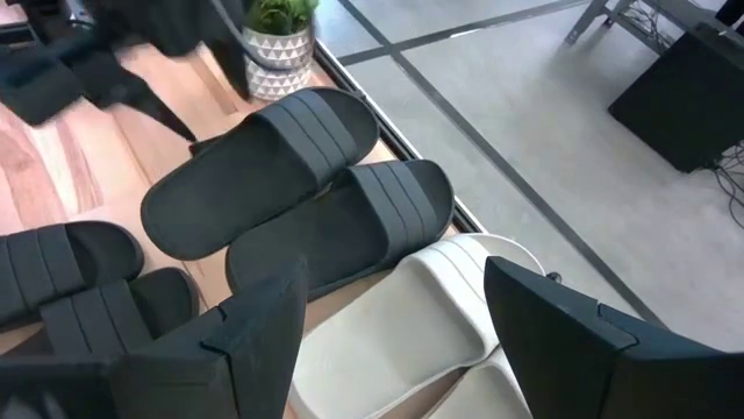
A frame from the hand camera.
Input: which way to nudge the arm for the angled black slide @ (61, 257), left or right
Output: left
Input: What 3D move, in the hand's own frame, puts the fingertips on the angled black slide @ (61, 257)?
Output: Left by 32.8 cm, down by 12.8 cm, forward by 25.2 cm.
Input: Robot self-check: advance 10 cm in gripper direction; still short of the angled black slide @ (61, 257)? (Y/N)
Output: Y.
